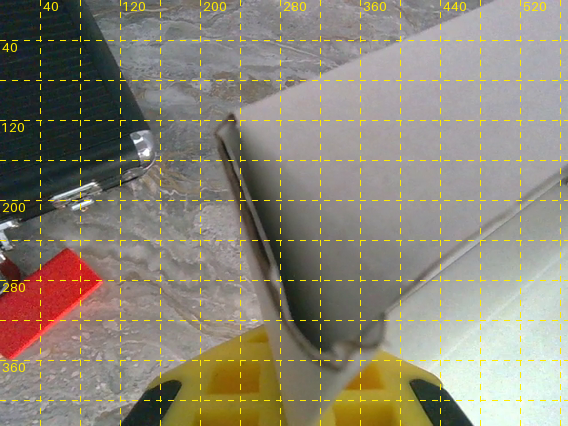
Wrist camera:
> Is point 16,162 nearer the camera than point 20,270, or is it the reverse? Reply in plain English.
Point 16,162 is closer.
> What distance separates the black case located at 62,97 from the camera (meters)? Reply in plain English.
Close to 0.187 m.
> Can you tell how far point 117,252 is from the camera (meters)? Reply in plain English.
Depth: 0.246 m.
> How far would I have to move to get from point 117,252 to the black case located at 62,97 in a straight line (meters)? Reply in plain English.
Looks like 0.108 m.
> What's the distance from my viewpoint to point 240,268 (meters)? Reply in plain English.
That's 0.282 m.
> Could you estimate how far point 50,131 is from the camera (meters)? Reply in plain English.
I'd estimate 0.182 m.
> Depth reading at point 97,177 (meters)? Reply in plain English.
I'd say 0.198 m.
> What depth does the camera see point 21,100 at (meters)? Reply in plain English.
0.179 m or so.
